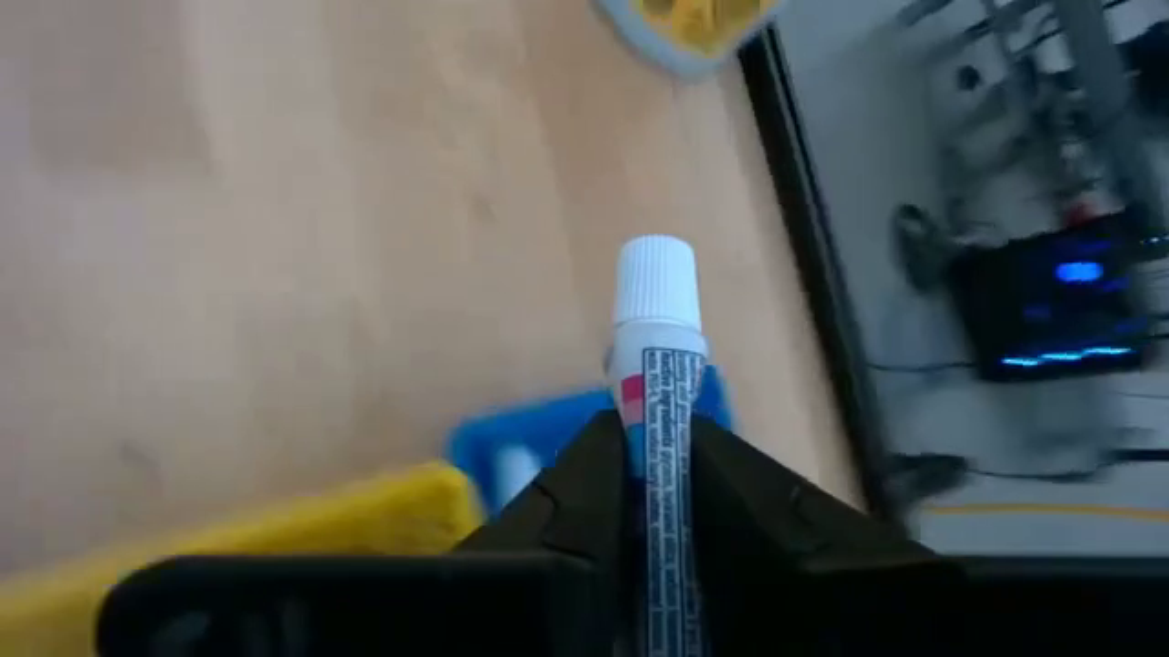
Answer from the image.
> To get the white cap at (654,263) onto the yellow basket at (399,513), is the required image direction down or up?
Down.
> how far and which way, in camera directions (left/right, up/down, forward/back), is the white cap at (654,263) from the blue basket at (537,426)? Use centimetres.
3.0 centimeters right, 4.6 centimeters up, 11.3 centimeters back.
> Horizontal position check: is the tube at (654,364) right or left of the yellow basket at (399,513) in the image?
Right.
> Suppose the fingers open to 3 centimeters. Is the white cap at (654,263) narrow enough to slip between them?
Yes.
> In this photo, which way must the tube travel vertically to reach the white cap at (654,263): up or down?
Up.
